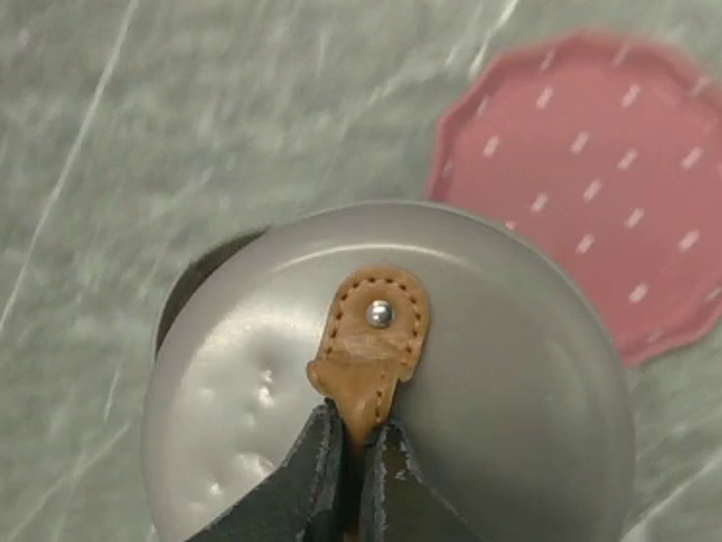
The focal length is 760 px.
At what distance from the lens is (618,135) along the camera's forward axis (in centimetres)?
44.9

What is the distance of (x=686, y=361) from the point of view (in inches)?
16.81

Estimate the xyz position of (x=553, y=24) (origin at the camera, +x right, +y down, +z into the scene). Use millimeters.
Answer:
(120, -152, 477)

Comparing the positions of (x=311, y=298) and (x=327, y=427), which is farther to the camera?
(x=311, y=298)

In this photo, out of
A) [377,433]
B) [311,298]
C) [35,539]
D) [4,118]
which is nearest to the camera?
[377,433]

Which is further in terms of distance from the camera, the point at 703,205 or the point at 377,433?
the point at 703,205

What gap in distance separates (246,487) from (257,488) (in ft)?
0.16

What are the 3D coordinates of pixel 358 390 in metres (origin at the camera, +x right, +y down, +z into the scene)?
(0.000, 0.022, 0.137)

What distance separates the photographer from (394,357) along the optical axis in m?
0.14

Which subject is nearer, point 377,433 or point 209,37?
point 377,433

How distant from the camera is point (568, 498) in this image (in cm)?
14.6

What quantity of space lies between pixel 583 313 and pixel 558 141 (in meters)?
0.32

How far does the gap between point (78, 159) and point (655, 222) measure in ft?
1.14

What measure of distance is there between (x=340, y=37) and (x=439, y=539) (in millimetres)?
436

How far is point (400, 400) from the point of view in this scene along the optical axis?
14.8 cm

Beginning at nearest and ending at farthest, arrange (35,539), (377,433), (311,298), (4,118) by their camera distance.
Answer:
(377,433) → (311,298) → (35,539) → (4,118)

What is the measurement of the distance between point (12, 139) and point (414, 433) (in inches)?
16.22

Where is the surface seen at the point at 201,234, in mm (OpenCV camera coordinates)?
(-94, -21, 457)

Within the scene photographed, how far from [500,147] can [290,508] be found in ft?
1.26

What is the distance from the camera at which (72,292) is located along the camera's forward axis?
0.45 metres

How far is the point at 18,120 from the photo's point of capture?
0.48 metres

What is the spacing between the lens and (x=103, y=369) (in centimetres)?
44.2

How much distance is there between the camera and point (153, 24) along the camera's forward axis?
19.25 inches
